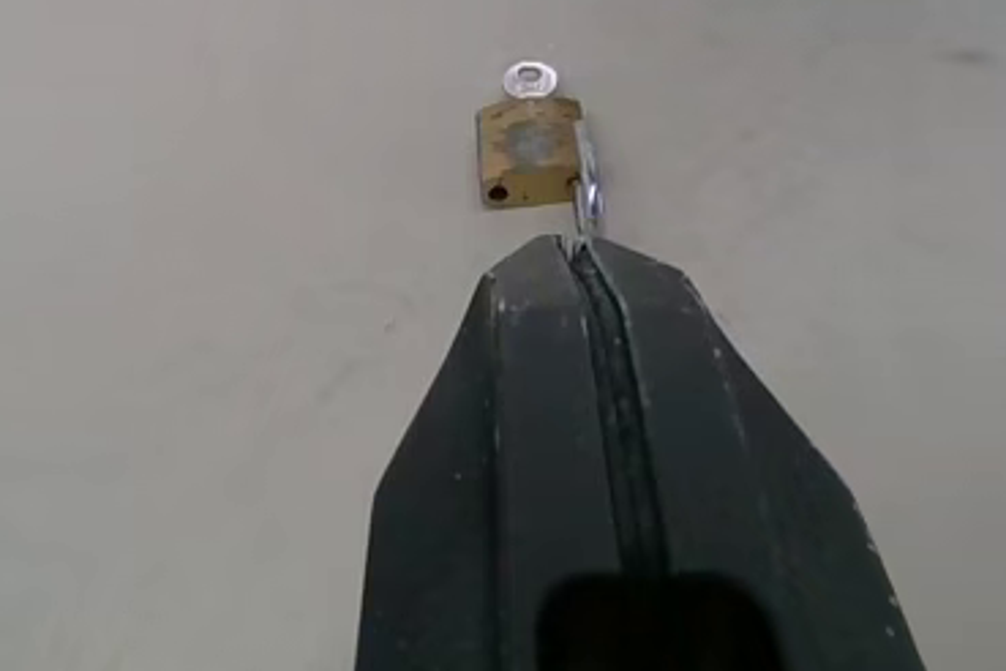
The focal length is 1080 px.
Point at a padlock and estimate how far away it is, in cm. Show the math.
Pixel: (530, 148)
Opposite edges: (478, 153), (586, 140)
Span in pixels = √((586 - 478)² + (153 - 140)²) = 109 px
Actual span ≈ 2.2 cm
Distance = focal length · actual span / span in pixels = 1080 · 2.2 / 109 = 21.8 cm
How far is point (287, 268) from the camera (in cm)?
20.9
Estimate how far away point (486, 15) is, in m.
0.258
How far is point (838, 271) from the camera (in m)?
0.192
